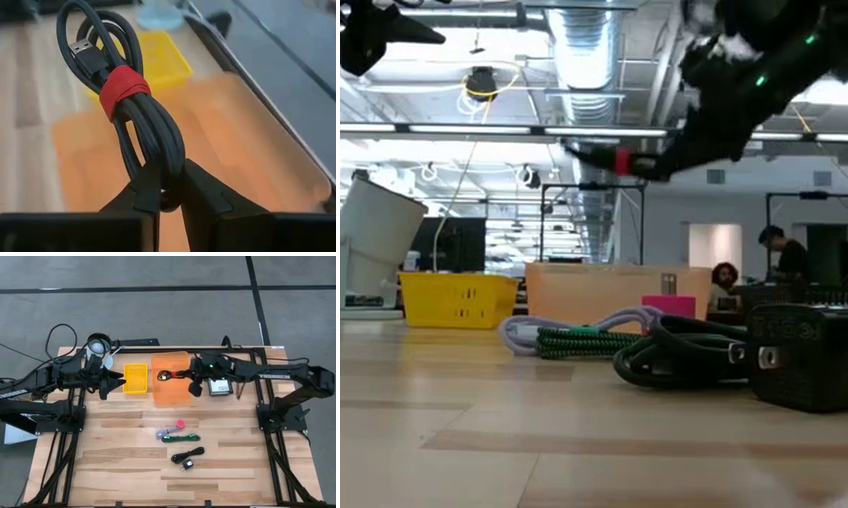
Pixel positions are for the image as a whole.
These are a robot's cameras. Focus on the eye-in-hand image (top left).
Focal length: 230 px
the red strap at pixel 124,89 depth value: 11.3 centimeters
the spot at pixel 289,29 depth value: 214.4 centimeters
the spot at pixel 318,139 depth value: 146.7 centimeters
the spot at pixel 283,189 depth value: 29.9 centimeters
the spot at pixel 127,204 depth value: 6.2 centimeters
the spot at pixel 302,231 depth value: 3.8 centimeters
